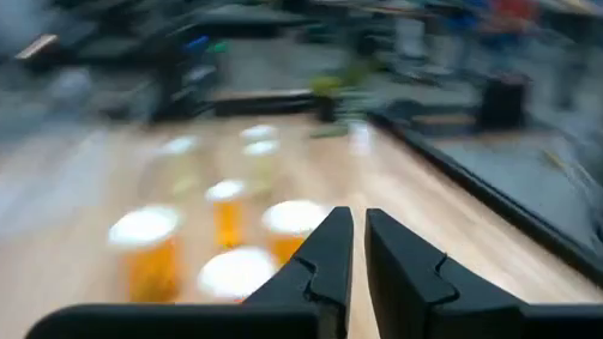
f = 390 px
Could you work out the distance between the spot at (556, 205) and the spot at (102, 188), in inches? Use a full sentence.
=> distance from the spot at (556, 205) to the spot at (102, 188) is roughly 103 inches
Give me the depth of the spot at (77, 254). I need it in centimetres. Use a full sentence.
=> From the lens, the spot at (77, 254) is about 38 centimetres away.
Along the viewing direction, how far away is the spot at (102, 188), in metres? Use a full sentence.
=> The spot at (102, 188) has a depth from the camera of 0.49 metres.
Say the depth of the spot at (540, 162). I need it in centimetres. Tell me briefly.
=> The spot at (540, 162) is at a depth of 293 centimetres.
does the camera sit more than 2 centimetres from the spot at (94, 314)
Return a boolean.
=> True
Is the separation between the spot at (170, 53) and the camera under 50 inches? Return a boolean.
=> True
